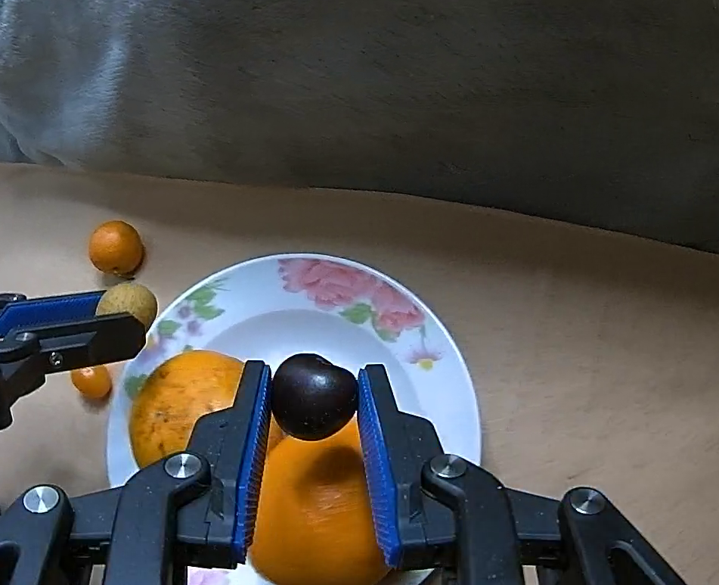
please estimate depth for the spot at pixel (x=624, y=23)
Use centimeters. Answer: about 11.2 centimeters
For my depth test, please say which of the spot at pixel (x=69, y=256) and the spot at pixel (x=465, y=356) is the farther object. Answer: the spot at pixel (x=69, y=256)
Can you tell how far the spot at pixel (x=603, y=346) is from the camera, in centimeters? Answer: about 19.9 centimeters
